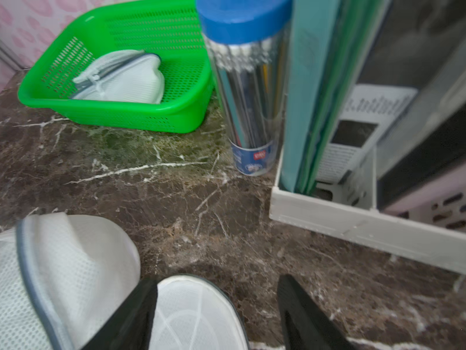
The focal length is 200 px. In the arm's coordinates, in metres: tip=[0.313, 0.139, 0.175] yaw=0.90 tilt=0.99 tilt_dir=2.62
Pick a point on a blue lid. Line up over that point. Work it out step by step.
Blue lid: pixel (234, 21)
Spot straight below the gripper: (245, 291)
Offset right in the image ≈ 0.020 m, after correcting for the viewing angle (in raw pixels, the point is left of the landing spot)
Offset up in the image ≈ 0.132 m
Image right, in the arm's axes = (cos(yaw), sin(yaw)) = (cos(0.90), sin(0.90)) = (0.622, 0.783)
Image up, in the arm's axes = (-sin(yaw), cos(yaw)) = (-0.783, 0.622)
Move = offset right * image right + offset up * image up = 0.020 * (0.622, 0.783) + 0.132 * (-0.783, 0.622) = (-0.091, 0.098) m
Goal = tip + move = (0.313, 0.139) + (-0.091, 0.098) = (0.222, 0.237) m
Distance to move = sqrt((-0.091)^2 + 0.098^2) = 0.134 m
Lined up before moving (within 0.02 m)? 0.134 >= 0.02, so no
